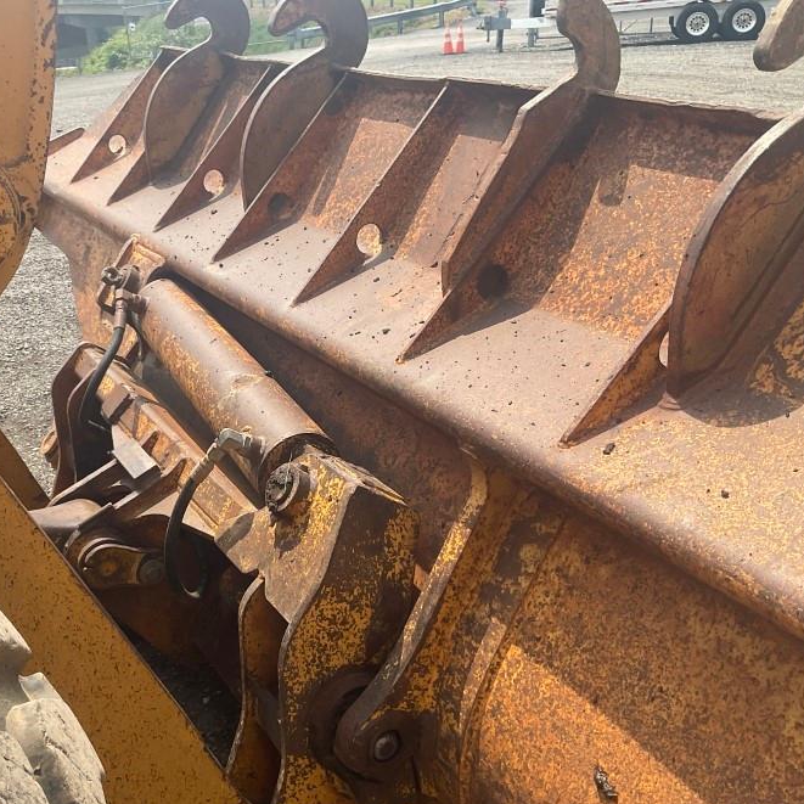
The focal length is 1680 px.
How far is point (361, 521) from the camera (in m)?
2.542
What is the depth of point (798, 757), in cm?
213.1
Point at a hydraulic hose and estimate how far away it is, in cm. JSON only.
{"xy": [185, 501], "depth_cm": 282.1}
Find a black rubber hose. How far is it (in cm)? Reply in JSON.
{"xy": [178, 539], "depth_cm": 295.6}
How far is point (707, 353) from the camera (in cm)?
235.7
